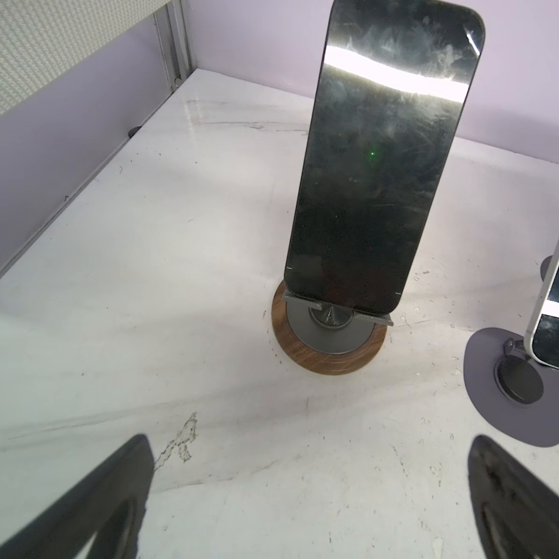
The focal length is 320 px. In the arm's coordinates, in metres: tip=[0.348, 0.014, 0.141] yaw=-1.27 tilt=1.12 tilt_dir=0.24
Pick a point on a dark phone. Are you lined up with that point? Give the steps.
Dark phone: pixel (382, 159)
Where the gripper would land if lowered vertically: (287, 495)
Offset right in the picture ≈ 0.037 m
Offset up in the picture ≈ 0.125 m
Picture right, in the arm's axes = (cos(yaw), sin(yaw)) = (cos(-1.27), sin(-1.27)) = (0.296, -0.955)
Picture up, in the arm's axes = (-sin(yaw), cos(yaw)) = (0.955, 0.296)
Move = offset right × picture right + offset up × picture up = 0.037 × (0.296, -0.955) + 0.125 × (0.955, 0.296) = (0.130, 0.002) m
New position = tip + move = (0.348, 0.014) + (0.130, 0.002) = (0.478, 0.016) m
Length of the move = √(0.130² + 0.002²) = 0.130 m
Lined up (within 0.02 m)? 0.130 ≥ 0.02, so no
